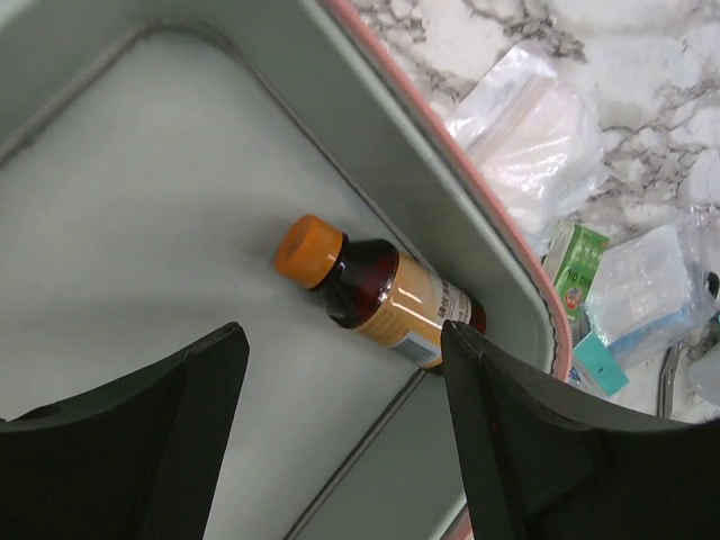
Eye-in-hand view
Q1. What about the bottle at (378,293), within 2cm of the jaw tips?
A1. no

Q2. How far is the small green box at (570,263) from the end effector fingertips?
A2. approximately 7.3in

